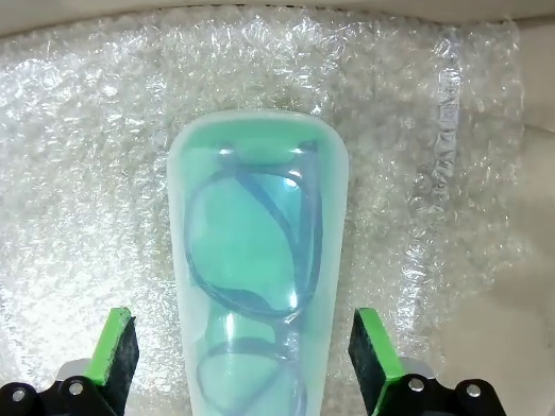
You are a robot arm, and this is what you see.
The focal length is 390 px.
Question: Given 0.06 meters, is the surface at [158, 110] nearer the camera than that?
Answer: No.

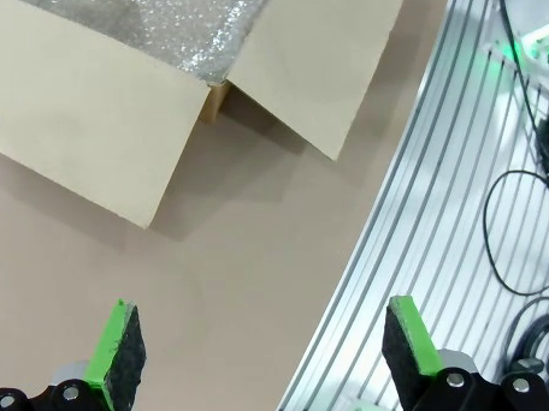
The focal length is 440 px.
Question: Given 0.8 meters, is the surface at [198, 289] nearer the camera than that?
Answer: Yes.

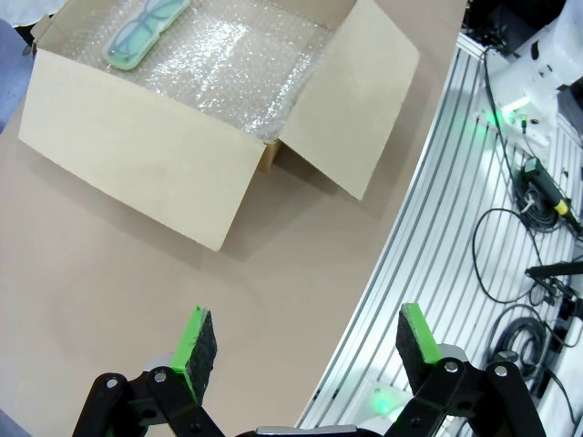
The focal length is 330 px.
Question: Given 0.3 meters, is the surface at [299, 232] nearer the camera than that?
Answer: No.

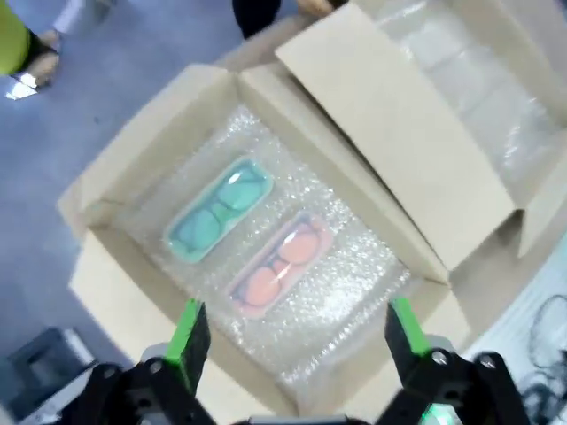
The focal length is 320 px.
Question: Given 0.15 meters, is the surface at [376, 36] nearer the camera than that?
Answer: No.

